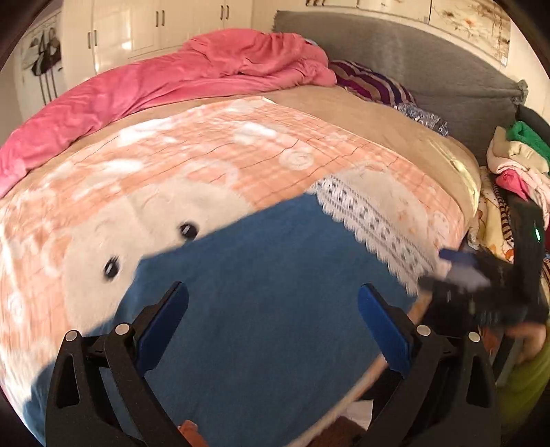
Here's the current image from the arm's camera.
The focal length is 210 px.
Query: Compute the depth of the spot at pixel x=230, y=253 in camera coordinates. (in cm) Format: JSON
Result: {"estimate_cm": 21.9}
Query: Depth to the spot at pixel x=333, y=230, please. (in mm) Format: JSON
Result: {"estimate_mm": 253}
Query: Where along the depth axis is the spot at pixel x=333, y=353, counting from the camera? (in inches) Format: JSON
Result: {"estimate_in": 6.4}
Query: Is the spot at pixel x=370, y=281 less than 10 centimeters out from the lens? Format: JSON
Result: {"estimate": false}
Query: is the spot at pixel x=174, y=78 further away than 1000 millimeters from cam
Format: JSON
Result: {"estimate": false}
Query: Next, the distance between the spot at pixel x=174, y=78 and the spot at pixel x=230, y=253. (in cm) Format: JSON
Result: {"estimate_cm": 72.1}
